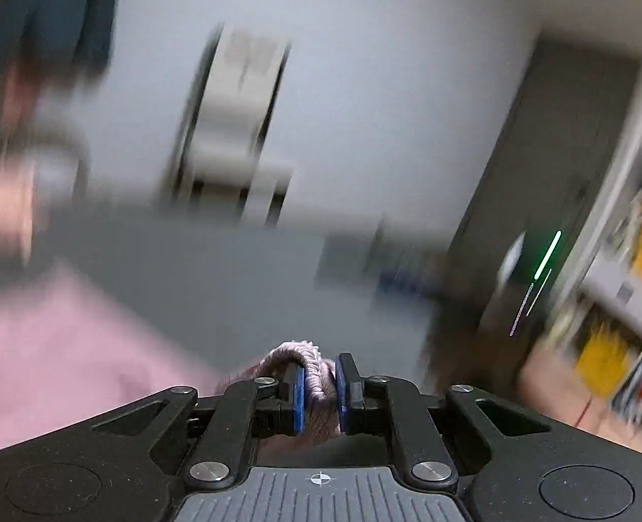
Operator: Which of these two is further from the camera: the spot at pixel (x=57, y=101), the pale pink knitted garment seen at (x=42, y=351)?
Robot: The spot at pixel (x=57, y=101) is deeper.
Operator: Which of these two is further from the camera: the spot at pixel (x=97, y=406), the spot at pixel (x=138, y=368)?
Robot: The spot at pixel (x=138, y=368) is deeper.
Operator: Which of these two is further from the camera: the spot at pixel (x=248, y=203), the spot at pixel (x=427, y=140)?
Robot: The spot at pixel (x=427, y=140) is deeper.
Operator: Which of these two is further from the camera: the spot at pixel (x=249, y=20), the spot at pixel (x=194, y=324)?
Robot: The spot at pixel (x=249, y=20) is deeper.
